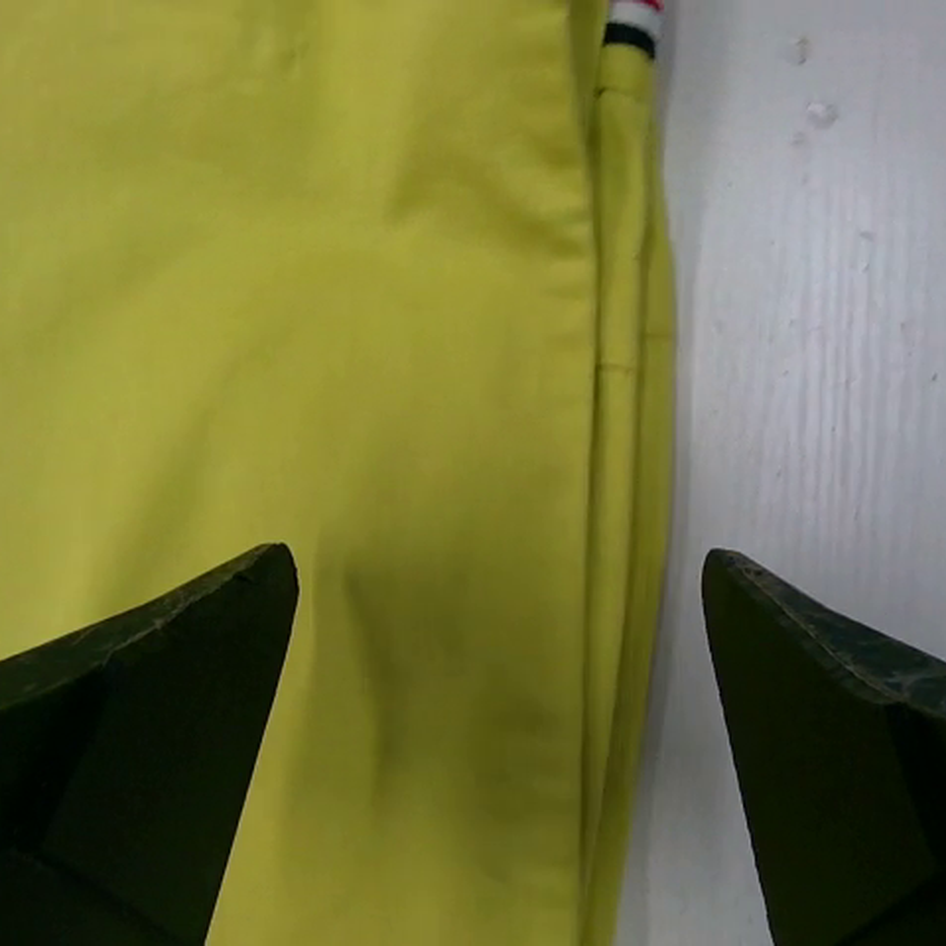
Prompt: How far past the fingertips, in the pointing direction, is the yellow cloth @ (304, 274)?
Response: The yellow cloth @ (304, 274) is 60 mm ahead.

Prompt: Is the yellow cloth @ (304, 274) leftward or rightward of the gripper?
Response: Left for the yellow cloth @ (304, 274).

